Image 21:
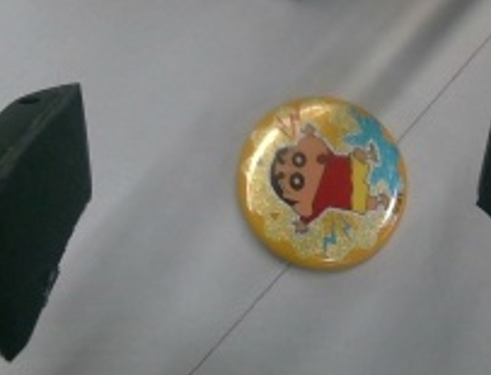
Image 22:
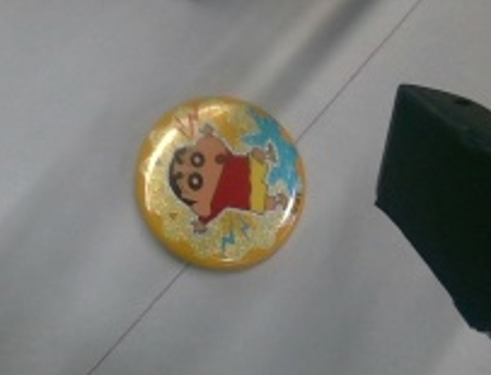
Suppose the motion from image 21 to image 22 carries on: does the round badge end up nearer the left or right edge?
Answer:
left
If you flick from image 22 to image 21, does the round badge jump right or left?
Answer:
right
